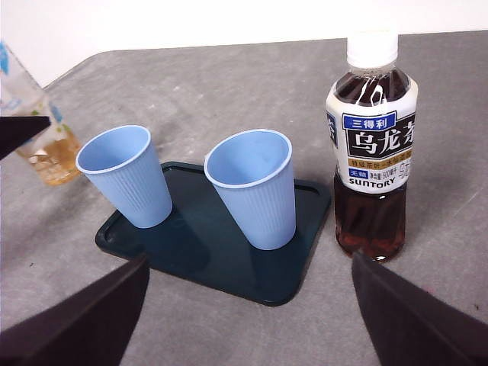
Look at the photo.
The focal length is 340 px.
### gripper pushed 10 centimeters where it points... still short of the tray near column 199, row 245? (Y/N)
Y

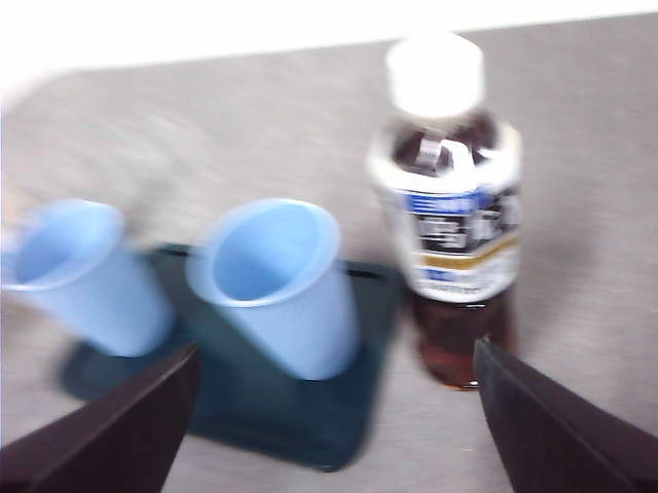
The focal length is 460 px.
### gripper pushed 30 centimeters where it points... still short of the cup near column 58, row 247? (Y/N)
N

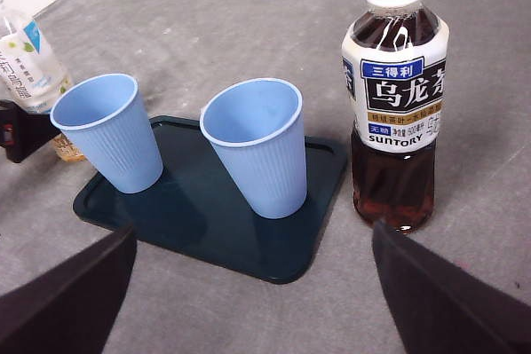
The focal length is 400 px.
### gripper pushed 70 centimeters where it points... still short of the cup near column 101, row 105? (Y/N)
N

